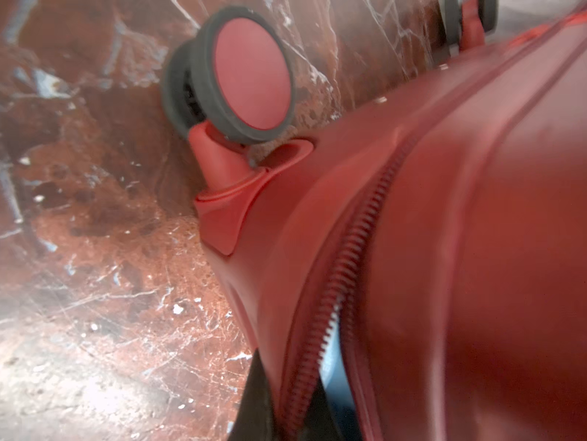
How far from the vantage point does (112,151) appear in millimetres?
123

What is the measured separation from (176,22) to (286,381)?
0.549ft

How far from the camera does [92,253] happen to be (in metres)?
0.123

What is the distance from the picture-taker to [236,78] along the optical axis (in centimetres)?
10.3

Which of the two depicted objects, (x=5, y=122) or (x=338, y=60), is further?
(x=338, y=60)

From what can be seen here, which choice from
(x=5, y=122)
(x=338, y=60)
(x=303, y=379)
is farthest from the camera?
(x=338, y=60)

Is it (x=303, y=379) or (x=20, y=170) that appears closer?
(x=303, y=379)

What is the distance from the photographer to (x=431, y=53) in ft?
0.996

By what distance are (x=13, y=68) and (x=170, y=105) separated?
59 mm

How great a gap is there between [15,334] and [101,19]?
0.465 feet

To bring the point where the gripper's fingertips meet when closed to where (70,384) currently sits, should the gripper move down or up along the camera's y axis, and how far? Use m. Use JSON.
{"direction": "down", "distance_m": 0.029}

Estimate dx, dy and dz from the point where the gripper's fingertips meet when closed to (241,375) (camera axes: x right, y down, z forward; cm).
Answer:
(-3.8, 6.4, 9.7)

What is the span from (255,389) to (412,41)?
0.339 meters

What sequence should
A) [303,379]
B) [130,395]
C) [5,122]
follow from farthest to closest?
[130,395] > [5,122] > [303,379]

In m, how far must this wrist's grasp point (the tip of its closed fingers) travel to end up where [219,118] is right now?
0.095

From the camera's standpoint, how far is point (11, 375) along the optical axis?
11.1cm

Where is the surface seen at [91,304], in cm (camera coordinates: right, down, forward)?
(-10.5, 4.1, 12.6)

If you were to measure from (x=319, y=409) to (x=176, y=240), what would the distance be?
120 mm

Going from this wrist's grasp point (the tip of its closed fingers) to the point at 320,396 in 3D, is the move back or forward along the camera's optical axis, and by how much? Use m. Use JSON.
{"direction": "back", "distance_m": 0.029}

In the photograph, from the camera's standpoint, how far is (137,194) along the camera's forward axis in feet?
0.434

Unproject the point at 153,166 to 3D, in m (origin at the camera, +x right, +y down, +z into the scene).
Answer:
(-0.078, -0.028, 0.135)

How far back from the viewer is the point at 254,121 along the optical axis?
0.110 metres

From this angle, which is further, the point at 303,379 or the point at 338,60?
the point at 338,60

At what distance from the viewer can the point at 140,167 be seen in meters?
0.131

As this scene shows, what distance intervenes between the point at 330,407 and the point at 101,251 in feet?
0.422

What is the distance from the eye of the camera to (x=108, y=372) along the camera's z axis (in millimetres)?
135

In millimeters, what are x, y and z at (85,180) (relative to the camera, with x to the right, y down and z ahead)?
(-101, -18, 118)
